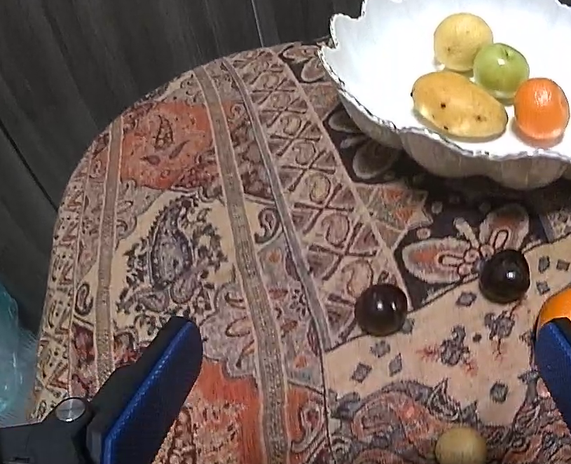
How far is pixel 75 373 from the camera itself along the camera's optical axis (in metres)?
0.238

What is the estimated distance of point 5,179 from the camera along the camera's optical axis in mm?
570

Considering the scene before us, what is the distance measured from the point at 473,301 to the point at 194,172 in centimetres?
22.8

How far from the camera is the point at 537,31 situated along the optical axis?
1.101 feet

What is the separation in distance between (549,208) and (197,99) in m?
0.337

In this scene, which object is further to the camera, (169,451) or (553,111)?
(553,111)

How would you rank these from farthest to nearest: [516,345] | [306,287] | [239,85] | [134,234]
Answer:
[239,85], [134,234], [306,287], [516,345]

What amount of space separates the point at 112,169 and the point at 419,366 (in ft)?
0.998

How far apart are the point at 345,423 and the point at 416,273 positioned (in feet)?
0.318

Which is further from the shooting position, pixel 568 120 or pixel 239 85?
pixel 239 85

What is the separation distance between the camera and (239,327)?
0.241 m

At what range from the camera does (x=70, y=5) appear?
439 millimetres

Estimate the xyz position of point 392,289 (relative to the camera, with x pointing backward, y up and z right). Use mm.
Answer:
(-216, -30, 54)

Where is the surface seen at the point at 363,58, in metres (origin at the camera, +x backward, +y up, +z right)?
(-0.338, 0.146, 0.063)

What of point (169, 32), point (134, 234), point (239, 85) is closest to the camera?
point (134, 234)

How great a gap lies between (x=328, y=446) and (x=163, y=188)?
23.2 centimetres

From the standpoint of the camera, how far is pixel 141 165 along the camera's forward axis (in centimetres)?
36.2

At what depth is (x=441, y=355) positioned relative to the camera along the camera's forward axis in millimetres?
204

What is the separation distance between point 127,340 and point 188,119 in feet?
0.740

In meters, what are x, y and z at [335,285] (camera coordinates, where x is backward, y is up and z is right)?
(-0.244, -0.031, 0.028)

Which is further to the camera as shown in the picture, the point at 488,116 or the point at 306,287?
the point at 488,116

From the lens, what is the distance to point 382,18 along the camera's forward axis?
0.359 metres

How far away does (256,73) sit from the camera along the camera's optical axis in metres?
0.426
